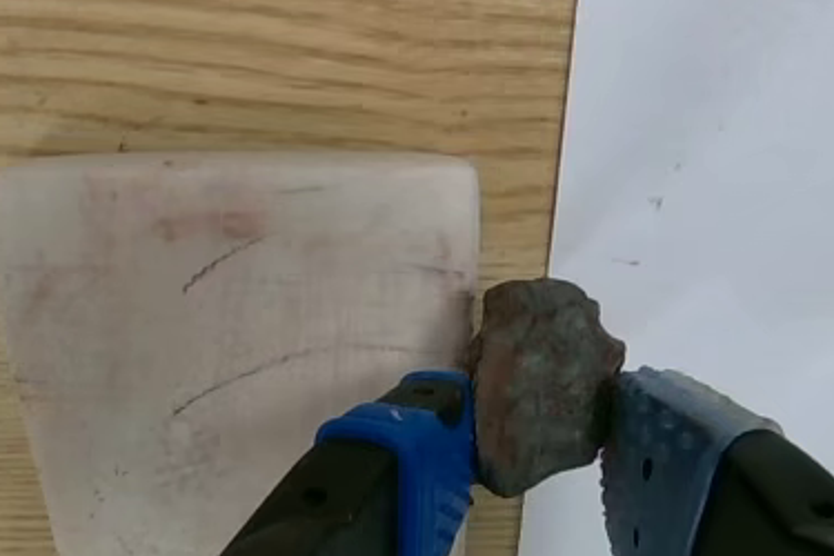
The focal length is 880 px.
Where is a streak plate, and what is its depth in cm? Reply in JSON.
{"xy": [236, 361], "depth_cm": 11.4}
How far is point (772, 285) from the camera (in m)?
0.13
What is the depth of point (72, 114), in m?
0.11
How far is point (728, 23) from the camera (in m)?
0.11
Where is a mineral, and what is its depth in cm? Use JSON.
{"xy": [541, 381], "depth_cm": 12.6}
